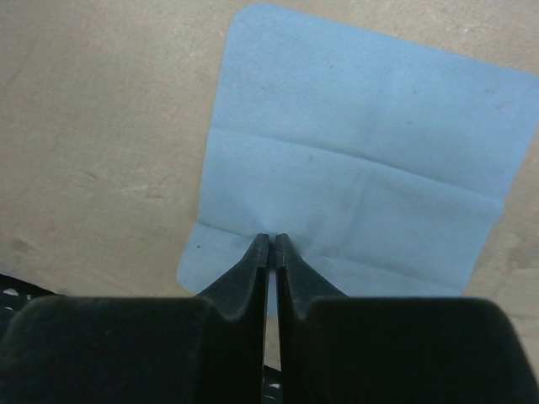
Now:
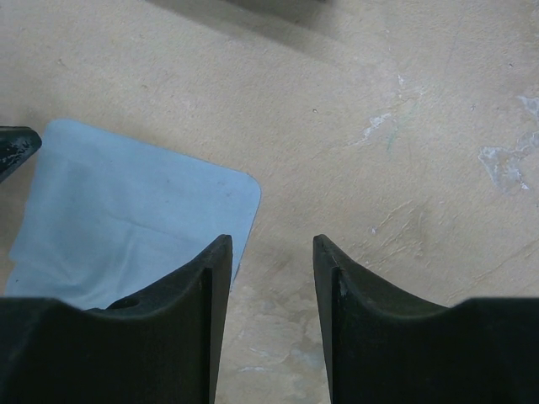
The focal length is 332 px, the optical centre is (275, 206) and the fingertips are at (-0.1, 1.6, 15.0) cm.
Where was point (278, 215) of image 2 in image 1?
out of view
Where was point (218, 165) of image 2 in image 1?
[489, 63]
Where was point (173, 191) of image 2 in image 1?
[422, 107]
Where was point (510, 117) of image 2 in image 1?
out of view
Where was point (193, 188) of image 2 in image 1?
[449, 100]
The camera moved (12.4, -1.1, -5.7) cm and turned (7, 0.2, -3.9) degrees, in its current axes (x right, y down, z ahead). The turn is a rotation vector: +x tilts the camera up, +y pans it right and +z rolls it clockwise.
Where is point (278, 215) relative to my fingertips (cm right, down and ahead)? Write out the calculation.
In image 1: out of view, so can't triangulate
Depth ≈ 20.1 cm
Right of the camera = (x − centre x) × depth / focal length = (278 − 275) × 20.1 / 332 = 0.2 cm
Down from the camera = (y − centre y) × depth / focal length = (215 − 206) × 20.1 / 332 = 0.5 cm
From the fingertips = (right, down, depth) − fingertips = (0.2, 0.5, 20.1) − (-0.1, 1.6, 15.0) = (0.3, -1.1, 5.1) cm
Would the fingertips close on that exact spot? no
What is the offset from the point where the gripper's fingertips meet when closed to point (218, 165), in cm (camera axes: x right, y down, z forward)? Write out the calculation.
In image 1: (489, 63)
Lens distortion: small
With the camera's turn undone = (489, 63) rotated by (-7, -0.2, 3.9) degrees = (486, 123)
Shift in x = 486 − 218 = 268 px
Pixels from centre = 486 − 275 = 211 px
Depth = (focal length × move right − pixels from centre × move ahead) / shift = (332 × 12.4 − 211 × (-5.7)) / 268 = (4116.8 − (-1202.7)) / 268 = 5319.5 / 268 = 19.8 cm
Right of the camera = (x − centre x) × depth / focal length = (218 − 275) × 19.8 / 332 = -3.4 cm
Down from the camera = (y − centre y) × depth / focal length = (165 − 206) × 19.8 / 332 = -2.4 cm
From the fingertips = (right, down, depth) − fingertips = (-3.4, -2.4, 19.8) − (-0.1, 1.6, 15.0) = (-3.3, -4.0, 4.8) cm
Would the fingertips close on that exact spot? no
